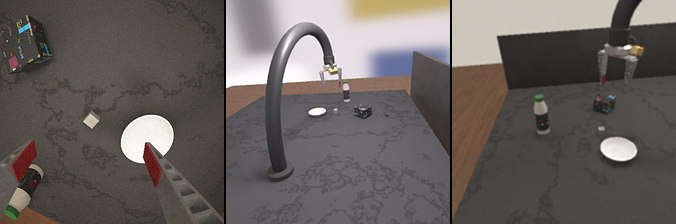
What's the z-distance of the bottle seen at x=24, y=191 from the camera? Approximately 22.1 centimeters.
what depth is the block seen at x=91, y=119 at Approximately 24.6 centimeters.
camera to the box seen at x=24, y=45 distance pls Approximately 17.3 centimeters.
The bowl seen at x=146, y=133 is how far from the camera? Approximately 27.4 centimeters.
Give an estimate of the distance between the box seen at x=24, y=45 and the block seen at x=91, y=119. Approximately 16.1 centimeters.
